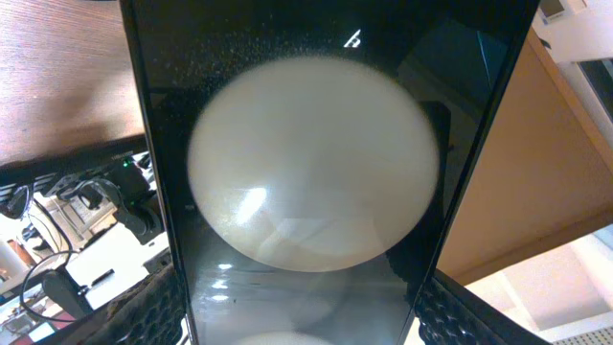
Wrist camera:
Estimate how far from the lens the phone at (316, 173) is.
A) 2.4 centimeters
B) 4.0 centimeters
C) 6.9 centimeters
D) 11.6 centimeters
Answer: C)
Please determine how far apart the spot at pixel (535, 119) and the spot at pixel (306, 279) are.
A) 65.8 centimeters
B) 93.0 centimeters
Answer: B)
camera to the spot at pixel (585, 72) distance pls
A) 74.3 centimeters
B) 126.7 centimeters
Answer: A)
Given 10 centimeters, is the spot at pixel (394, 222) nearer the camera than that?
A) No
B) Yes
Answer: B)
